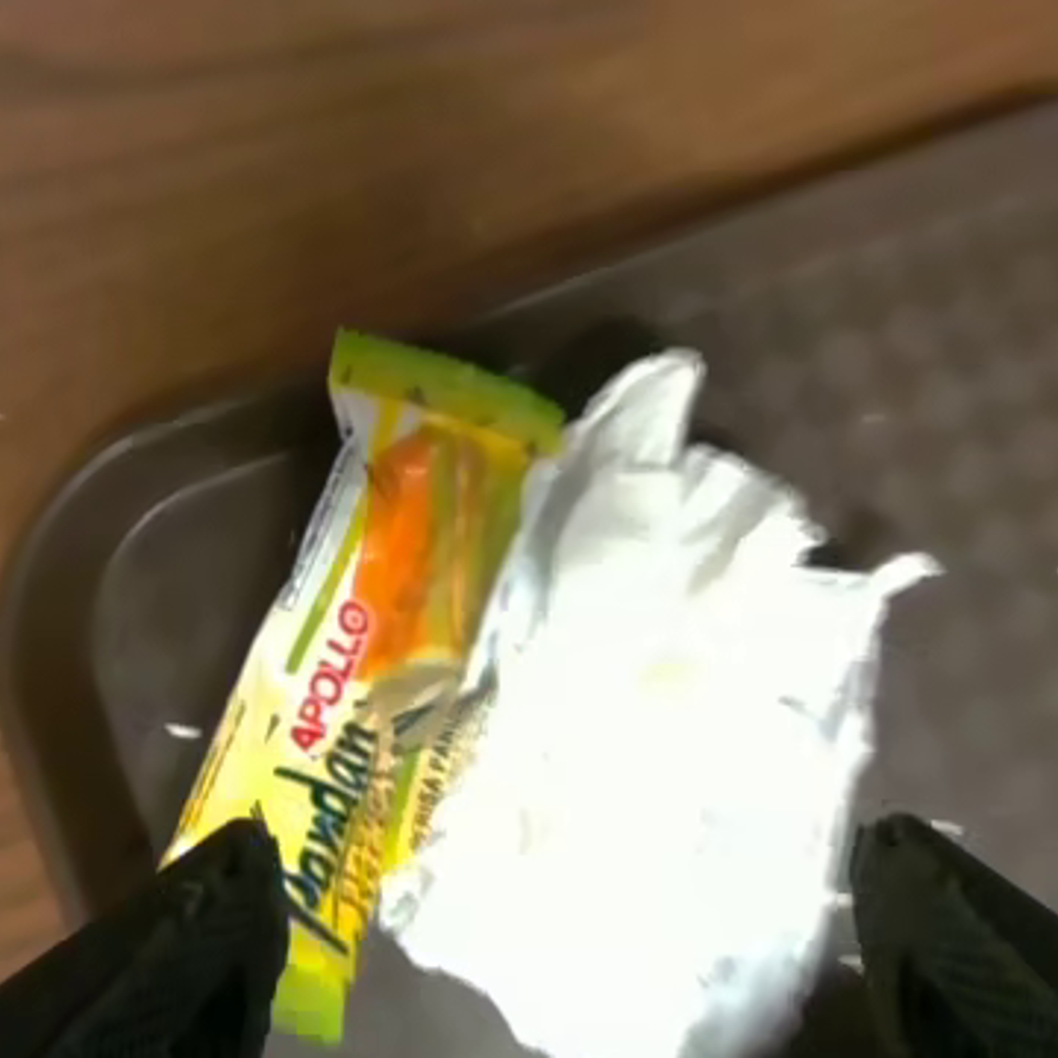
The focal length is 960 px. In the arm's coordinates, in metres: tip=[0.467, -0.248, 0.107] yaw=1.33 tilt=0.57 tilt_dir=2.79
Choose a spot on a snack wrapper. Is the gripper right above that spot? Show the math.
Snack wrapper: pixel (365, 662)
Spot straight below the gripper: (525, 759)
Gap right in the image ≈ -0.032 m
Gap up in the image ≈ 0.018 m
Image right, in the arm's axes = (cos(yaw), sin(yaw)) = (cos(1.33), sin(1.33)) = (0.238, 0.971)
Image up, in the arm's axes = (-sin(yaw), cos(yaw)) = (-0.971, 0.238)
Move = gap right × image right + gap up × image up = -0.032 × (0.238, 0.971) + 0.018 × (-0.971, 0.238) = (-0.025, -0.027) m
New position = tip + move = (0.467, -0.248) + (-0.025, -0.027) = (0.442, -0.275) m
Distance to move = √((-0.025)² + (-0.027)²) = 0.037 m
Lined up (within 0.02 m)? 0.037 ≥ 0.02, so no
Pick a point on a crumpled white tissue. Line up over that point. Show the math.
Crumpled white tissue: pixel (645, 736)
Spot straight below the gripper: (525, 759)
Gap right in the image ≈ 0.024 m
Gap up in the image ≈ 0.004 m
Image right, in the arm's axes = (cos(yaw), sin(yaw)) = (cos(1.33), sin(1.33)) = (0.238, 0.971)
Image up, in the arm's axes = (-sin(yaw), cos(yaw)) = (-0.971, 0.238)
Move = gap right × image right + gap up × image up = 0.024 × (0.238, 0.971) + 0.004 × (-0.971, 0.238) = (0.002, 0.024) m
New position = tip + move = (0.467, -0.248) + (0.002, 0.024) = (0.469, -0.224) m
Distance to move = √(0.002² + 0.024²) = 0.024 m
Already lined up (within 0.02 m)? 0.024 ≥ 0.02, so no
